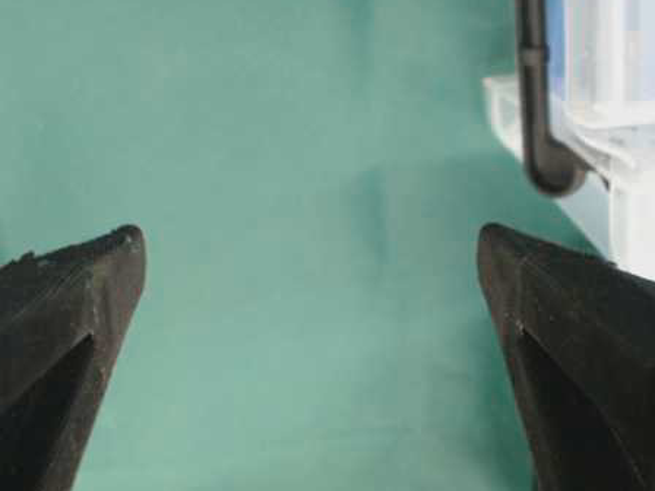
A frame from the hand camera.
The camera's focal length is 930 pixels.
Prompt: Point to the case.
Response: (626, 86)

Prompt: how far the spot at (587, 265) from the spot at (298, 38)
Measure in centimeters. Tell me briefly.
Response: The distance from the spot at (587, 265) to the spot at (298, 38) is 26.4 cm.

